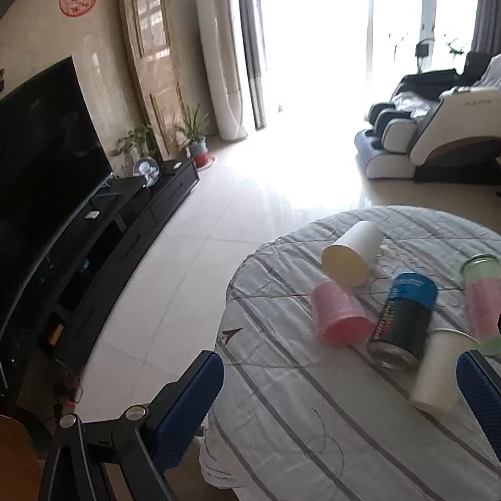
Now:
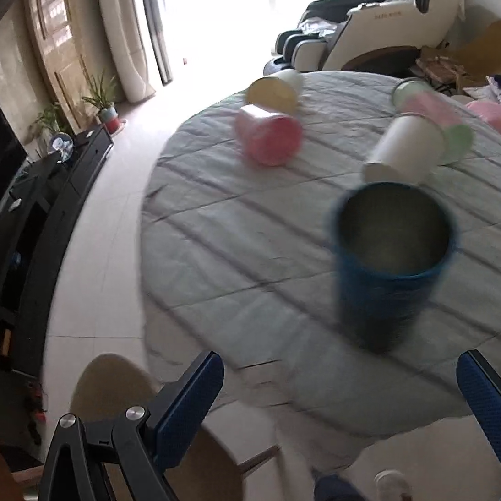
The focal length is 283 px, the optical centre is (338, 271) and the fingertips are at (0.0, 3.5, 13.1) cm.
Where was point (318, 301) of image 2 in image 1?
[343, 473]
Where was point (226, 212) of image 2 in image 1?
[289, 381]
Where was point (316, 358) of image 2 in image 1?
out of view
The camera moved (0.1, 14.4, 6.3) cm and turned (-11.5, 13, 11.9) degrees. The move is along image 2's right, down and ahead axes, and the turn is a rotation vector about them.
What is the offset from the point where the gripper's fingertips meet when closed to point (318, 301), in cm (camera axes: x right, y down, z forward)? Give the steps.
Same point in image 1: (343, 473)
Lens distortion: too large to triangulate
Estimated depth ≈ 22.6 cm
Right of the camera = (x - centre x) · depth / focal length = (318 - 338) · 22.6 / 283 = -1.6 cm
Down from the camera = (y - centre y) · depth / focal length = (301 - 271) · 22.6 / 283 = 2.4 cm
From the fingertips = (right, down, depth) - fingertips = (-1.6, 2.4, 22.6) - (0.0, 3.5, 13.1) = (-1.6, -1.1, 9.5) cm
If I closed now, would that point be between the fingertips? no
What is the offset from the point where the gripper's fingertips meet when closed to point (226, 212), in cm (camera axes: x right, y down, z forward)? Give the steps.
Same point in image 1: (289, 381)
Lens distortion: too large to triangulate
Estimated depth ≈ 26.1 cm
Right of the camera ≈ -11.1 cm
Down from the camera ≈ -5.9 cm
From the fingertips = (right, down, depth) - fingertips = (-11.1, -5.9, 26.1) - (0.0, 3.5, 13.1) = (-11.1, -9.4, 13.0) cm
If I closed now, would that point be between the fingertips? no
